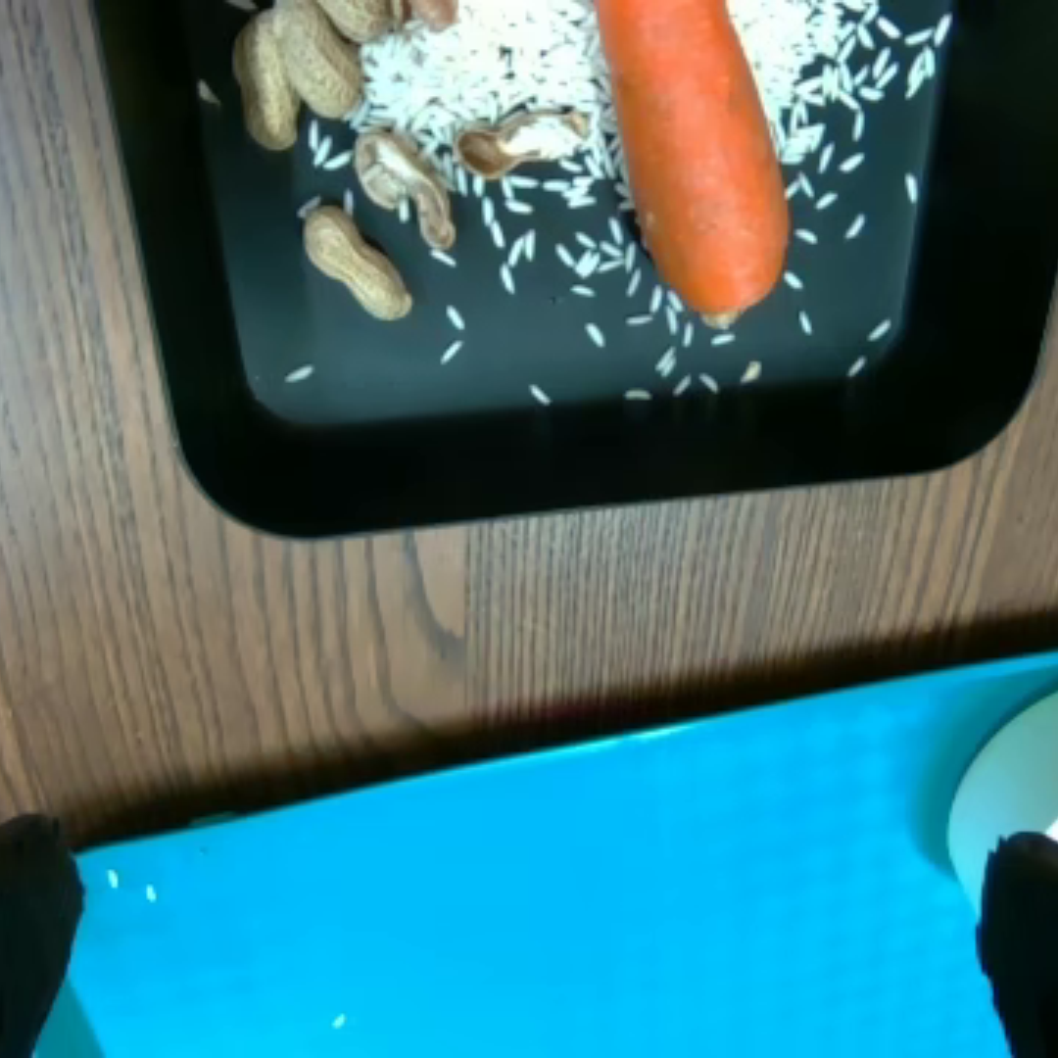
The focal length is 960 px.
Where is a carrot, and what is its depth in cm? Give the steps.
Location: (695, 130)
Edges: (627, 166), (768, 138)
Size in pixels = sqrt((768 - 627)^2 + (166 - 138)^2) = 144 px
Real size: about 2.9 cm
Distance from the camera = focal length * real size / size in pixels = 960 * 2.9 / 144 = 19.3 cm
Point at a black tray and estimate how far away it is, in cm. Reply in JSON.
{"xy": [407, 442], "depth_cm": 22.9}
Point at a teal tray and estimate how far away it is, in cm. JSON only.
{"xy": [668, 891], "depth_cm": 32.3}
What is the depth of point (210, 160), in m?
0.196
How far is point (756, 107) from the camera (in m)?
0.192
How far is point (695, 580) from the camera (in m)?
0.271
